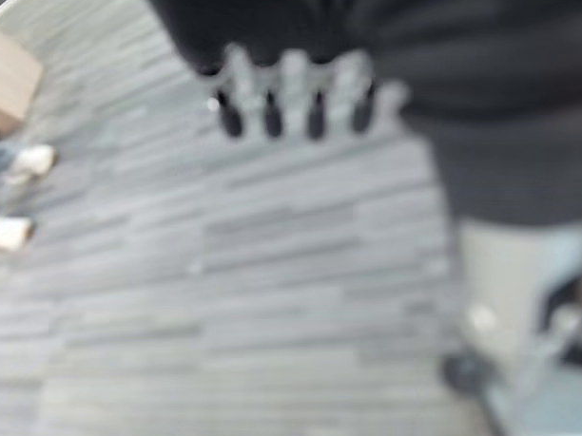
Please tell me the depth of the point at column 512, row 364 as seen from the camera.
a: 10.0 cm
b: 19.5 cm
c: 37.8 cm
Answer:
b: 19.5 cm
Distance of the point at column 67, row 14 from the lens?
a: 40.5 cm
b: 170.0 cm
c: 82.9 cm
Answer:
b: 170.0 cm
Is the gap between the camera and the point at column 19, row 77 smaller than 90 cm?
a: Yes
b: No
Answer:
b: No
distance the point at column 249, row 44 and the point at column 67, row 14
a: 225.4 cm
b: 485.0 cm
c: 1043.7 cm
Answer:
a: 225.4 cm
Please determine whether the point at column 297, row 147 is closer to the camera than the point at column 249, row 44.
a: Yes
b: No
Answer:
b: No
How far off is the point at column 477, row 287 from whoever took this picture?
a: 9.0 cm
b: 29.1 cm
c: 52.3 cm
d: 16.2 cm
Answer:
d: 16.2 cm
